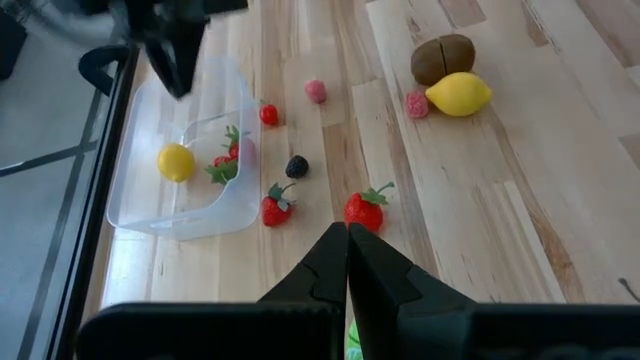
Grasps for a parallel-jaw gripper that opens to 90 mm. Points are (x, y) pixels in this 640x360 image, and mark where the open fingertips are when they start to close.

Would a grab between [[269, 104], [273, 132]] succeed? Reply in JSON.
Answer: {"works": true}

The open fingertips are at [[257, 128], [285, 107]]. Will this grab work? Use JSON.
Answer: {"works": true}

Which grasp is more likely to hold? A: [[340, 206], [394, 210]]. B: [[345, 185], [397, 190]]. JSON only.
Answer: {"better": "A", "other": "slips"}

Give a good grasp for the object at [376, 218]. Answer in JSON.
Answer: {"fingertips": [[363, 189], [374, 237]]}

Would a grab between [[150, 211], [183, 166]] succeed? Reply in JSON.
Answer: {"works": false, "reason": "finger_hits_object"}

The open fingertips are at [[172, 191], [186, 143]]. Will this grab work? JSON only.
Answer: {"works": true}

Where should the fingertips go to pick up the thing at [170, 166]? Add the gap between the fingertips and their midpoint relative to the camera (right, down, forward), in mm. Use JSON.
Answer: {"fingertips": [[172, 186], [190, 147]], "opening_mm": 55, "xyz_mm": [-178, -21, 408]}

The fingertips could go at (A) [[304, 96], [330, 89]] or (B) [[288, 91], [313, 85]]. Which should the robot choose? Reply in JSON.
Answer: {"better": "A", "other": "finger_hits_object"}

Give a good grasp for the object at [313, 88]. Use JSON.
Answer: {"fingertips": [[301, 101], [333, 85]]}

